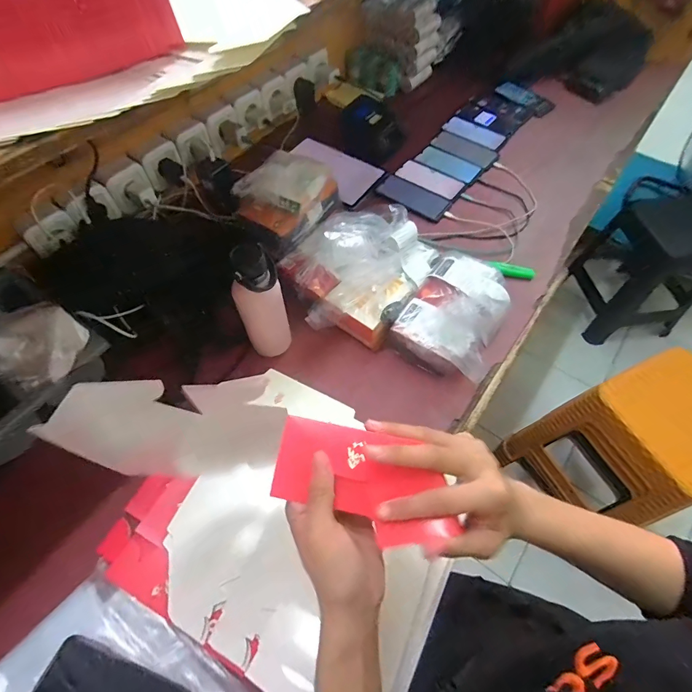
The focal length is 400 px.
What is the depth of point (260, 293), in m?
0.584
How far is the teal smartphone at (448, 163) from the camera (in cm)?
98.0
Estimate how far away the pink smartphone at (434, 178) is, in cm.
94.8
